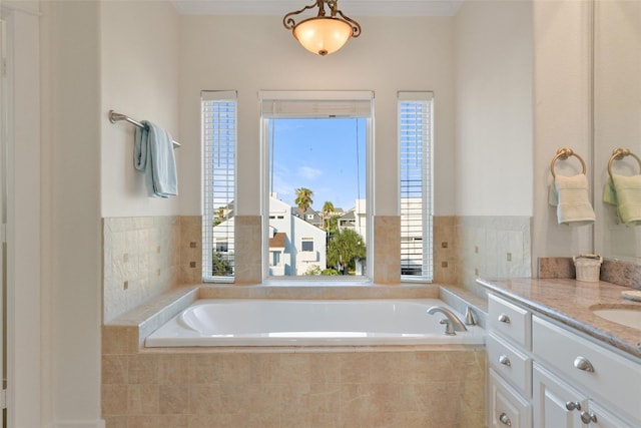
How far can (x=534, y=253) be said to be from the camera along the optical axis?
73.4 inches

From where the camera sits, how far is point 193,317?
239cm

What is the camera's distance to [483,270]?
240 centimetres

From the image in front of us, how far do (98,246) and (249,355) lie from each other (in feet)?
3.17

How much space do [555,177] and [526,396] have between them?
104 centimetres

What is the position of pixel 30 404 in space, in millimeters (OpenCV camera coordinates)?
(-1439, 944, 1781)

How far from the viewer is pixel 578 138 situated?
1.85 metres

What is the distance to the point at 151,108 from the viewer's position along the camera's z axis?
7.90 ft

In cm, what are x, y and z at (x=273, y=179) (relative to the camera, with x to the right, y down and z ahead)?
(-39, -29, 301)

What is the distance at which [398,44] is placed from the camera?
9.41ft

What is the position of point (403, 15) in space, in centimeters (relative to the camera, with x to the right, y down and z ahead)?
(66, -158, 286)

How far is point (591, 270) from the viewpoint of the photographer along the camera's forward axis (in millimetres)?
1731

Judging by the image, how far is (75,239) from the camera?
186cm

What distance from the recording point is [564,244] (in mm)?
1861

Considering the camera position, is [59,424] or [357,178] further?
[357,178]

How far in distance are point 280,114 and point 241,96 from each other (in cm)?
34

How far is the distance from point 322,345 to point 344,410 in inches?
13.3

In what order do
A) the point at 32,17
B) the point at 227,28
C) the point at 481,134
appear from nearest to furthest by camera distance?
the point at 32,17 < the point at 481,134 < the point at 227,28

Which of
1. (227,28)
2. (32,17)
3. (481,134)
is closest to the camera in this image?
(32,17)

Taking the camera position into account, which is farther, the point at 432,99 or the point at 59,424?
the point at 432,99

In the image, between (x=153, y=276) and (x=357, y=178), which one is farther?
(x=357, y=178)

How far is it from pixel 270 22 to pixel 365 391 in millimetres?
2705

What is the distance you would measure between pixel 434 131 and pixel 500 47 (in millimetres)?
824
